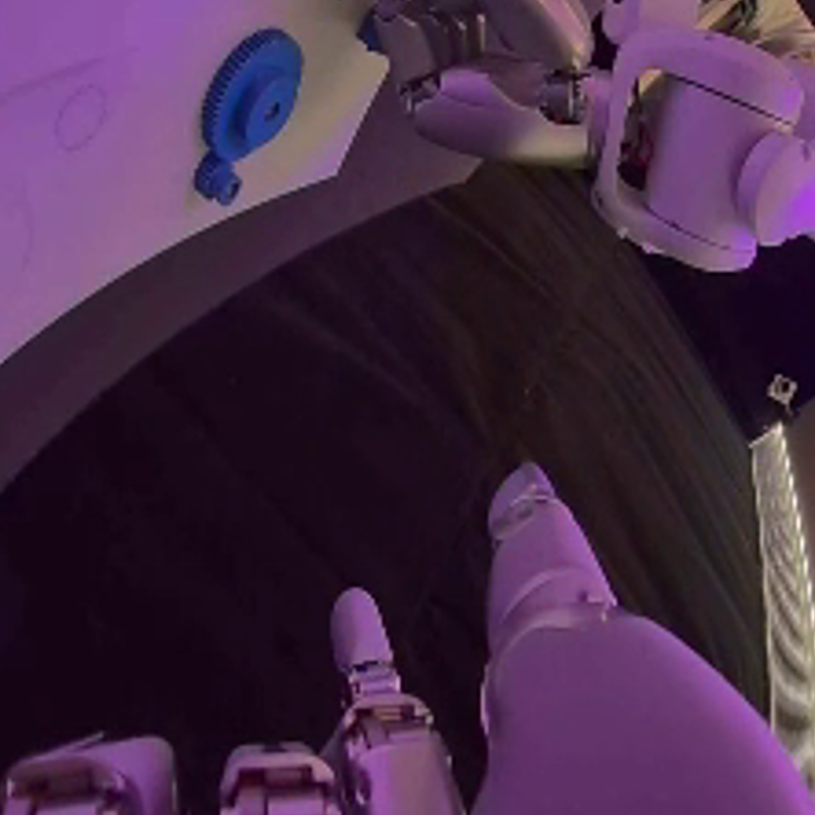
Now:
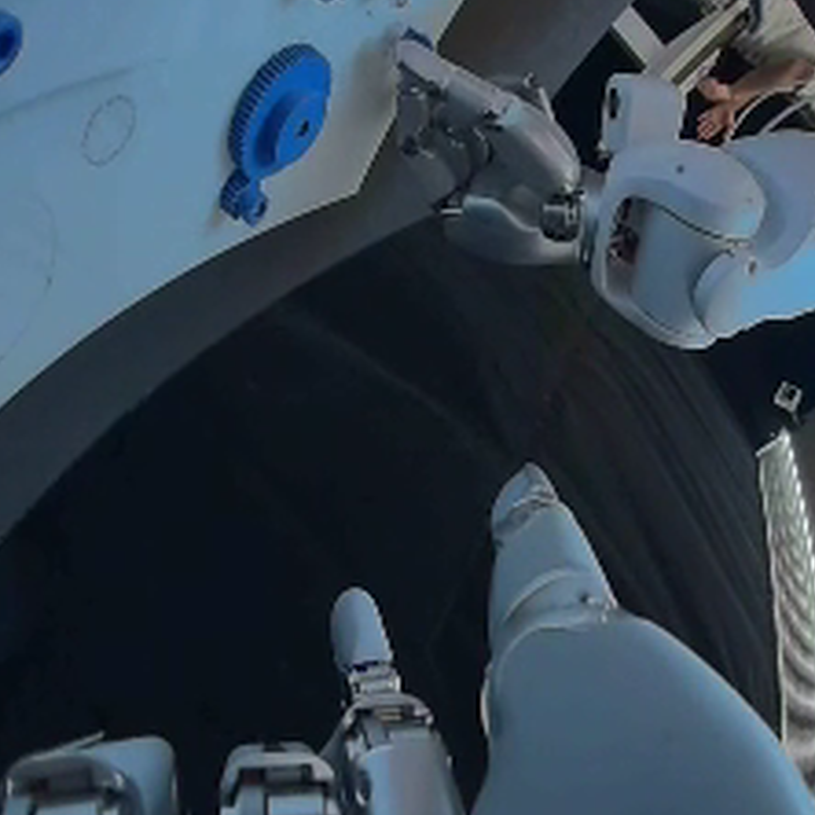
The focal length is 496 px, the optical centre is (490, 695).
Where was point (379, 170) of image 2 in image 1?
[358, 154]
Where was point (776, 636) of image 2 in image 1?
[766, 632]
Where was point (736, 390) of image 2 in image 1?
[730, 382]
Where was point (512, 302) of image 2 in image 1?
[502, 291]
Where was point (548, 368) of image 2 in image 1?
[538, 357]
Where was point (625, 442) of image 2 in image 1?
[615, 432]
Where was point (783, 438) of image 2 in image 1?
[776, 430]
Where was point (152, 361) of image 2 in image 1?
[129, 340]
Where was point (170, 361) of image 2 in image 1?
[148, 341]
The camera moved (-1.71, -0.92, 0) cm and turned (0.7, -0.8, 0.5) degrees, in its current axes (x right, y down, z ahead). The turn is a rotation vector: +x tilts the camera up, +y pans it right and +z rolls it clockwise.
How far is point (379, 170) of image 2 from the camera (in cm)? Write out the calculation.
Match in image 1: (358, 154)
Lens distortion: too large to triangulate
Estimated depth ≈ 32.8 cm
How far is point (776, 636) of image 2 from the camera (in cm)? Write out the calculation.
Match in image 1: (766, 632)
Lens distortion: too large to triangulate
Estimated depth ≈ 187.6 cm
